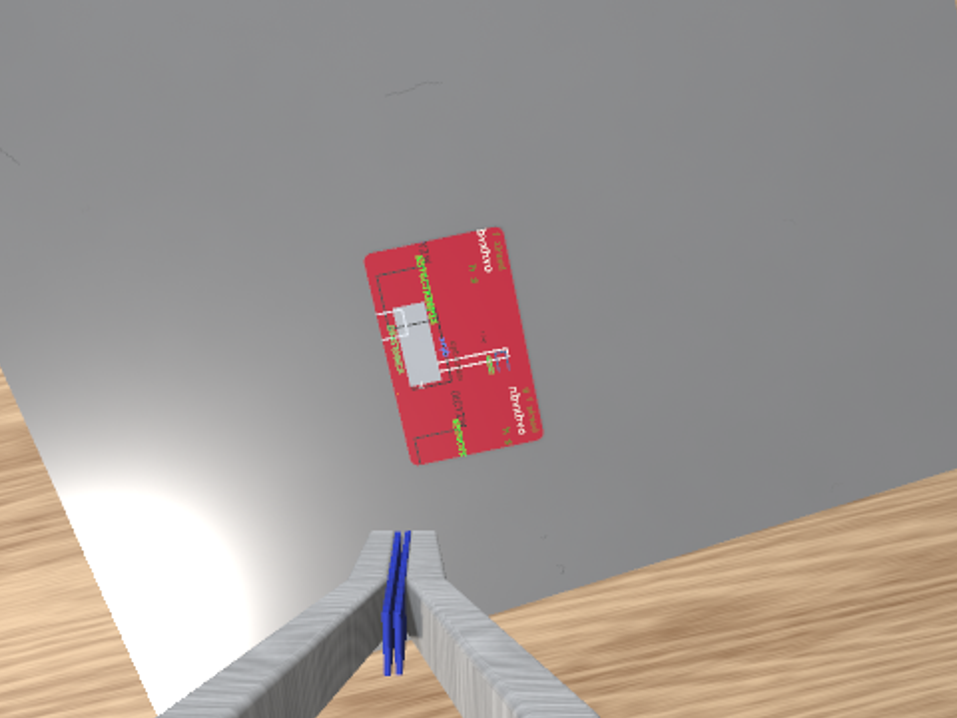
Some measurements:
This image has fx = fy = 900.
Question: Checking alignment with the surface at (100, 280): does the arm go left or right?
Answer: Left.

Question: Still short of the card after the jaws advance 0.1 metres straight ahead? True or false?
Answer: True.

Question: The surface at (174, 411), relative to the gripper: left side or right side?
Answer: Left.

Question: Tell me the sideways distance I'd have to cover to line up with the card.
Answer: 0.01 metres to the right.

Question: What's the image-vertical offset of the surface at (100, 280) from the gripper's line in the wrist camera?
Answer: 0.02 metres up.

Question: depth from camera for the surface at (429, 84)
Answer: 0.33 metres.

